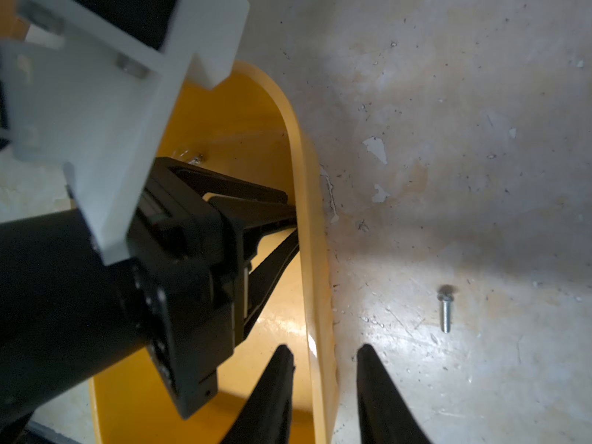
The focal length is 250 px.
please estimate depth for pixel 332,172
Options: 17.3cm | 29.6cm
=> 17.3cm
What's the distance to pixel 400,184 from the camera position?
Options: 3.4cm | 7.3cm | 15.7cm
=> 15.7cm
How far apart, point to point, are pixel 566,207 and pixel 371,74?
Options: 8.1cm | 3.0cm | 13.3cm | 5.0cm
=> 13.3cm
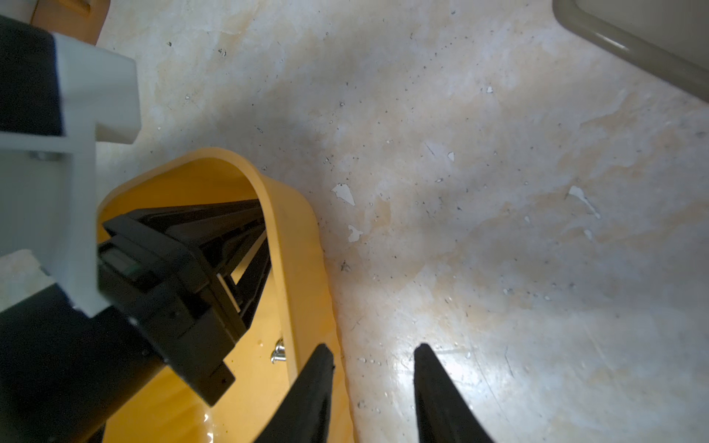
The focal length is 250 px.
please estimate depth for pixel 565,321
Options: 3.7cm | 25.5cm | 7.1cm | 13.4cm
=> 13.4cm
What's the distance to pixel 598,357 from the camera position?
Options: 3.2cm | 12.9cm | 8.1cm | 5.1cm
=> 12.9cm
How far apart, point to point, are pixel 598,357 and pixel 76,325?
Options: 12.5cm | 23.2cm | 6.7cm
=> 23.2cm
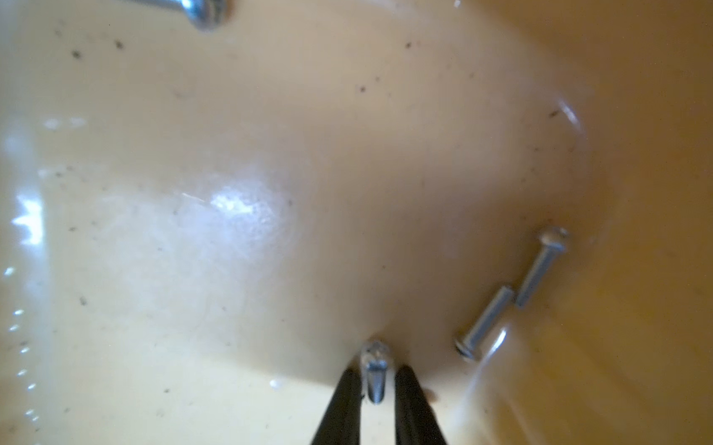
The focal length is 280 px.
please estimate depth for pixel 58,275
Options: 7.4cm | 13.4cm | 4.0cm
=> 7.4cm
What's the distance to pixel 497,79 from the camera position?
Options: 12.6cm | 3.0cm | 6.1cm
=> 6.1cm
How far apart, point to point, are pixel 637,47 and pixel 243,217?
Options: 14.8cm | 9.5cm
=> 9.5cm
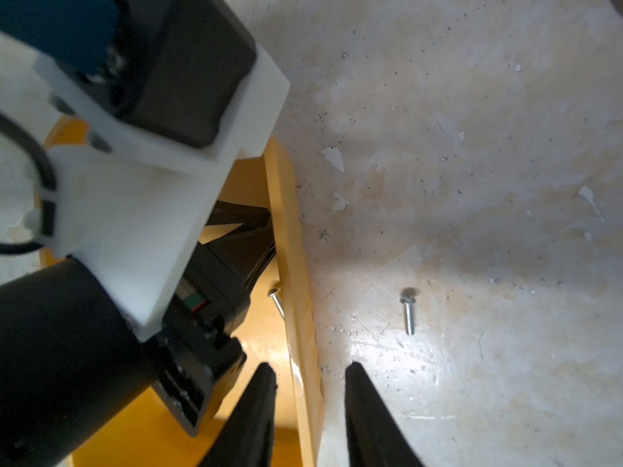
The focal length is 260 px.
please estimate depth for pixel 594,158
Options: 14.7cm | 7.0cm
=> 14.7cm
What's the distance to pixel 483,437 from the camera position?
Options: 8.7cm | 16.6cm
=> 16.6cm
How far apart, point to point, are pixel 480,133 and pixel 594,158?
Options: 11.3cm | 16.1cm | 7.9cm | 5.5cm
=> 5.5cm
